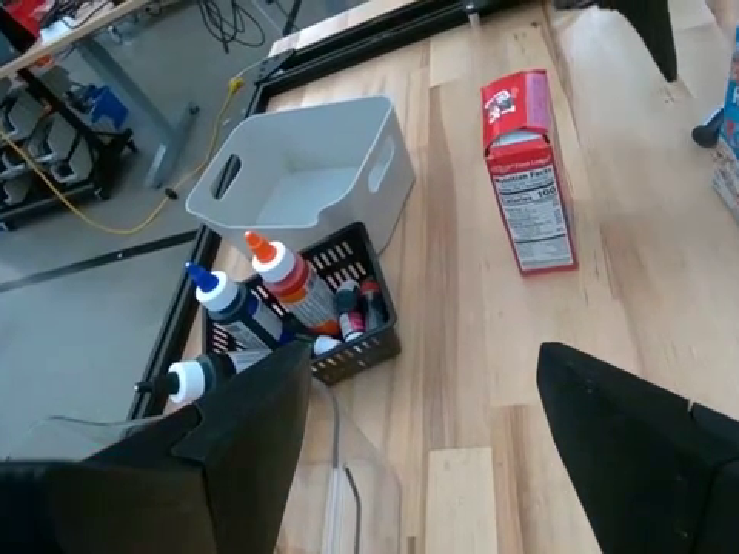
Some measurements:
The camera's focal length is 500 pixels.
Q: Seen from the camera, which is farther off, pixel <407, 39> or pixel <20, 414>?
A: pixel <20, 414>
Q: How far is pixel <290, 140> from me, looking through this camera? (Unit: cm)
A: 54.7 centimetres
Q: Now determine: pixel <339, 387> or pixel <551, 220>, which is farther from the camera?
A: pixel <339, 387>
